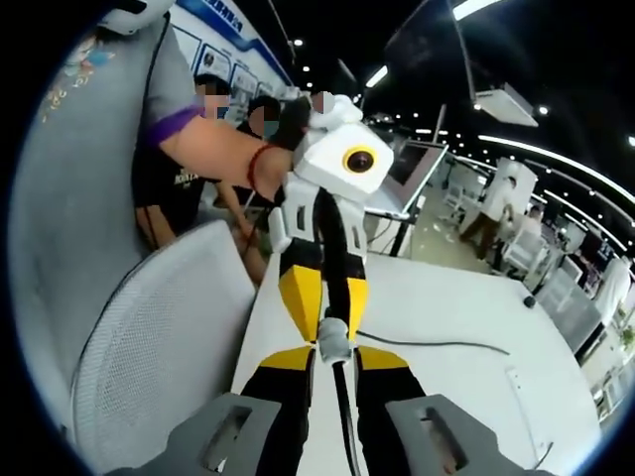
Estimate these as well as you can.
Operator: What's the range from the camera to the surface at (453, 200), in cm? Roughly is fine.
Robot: 390 cm
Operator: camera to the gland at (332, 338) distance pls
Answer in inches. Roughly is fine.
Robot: 4 in
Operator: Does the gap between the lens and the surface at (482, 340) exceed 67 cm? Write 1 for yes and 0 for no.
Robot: 0
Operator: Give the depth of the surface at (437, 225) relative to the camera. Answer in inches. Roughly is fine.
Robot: 148 in
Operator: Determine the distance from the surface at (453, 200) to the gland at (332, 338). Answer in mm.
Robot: 4816 mm
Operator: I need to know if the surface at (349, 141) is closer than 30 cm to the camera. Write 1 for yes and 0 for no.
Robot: 1
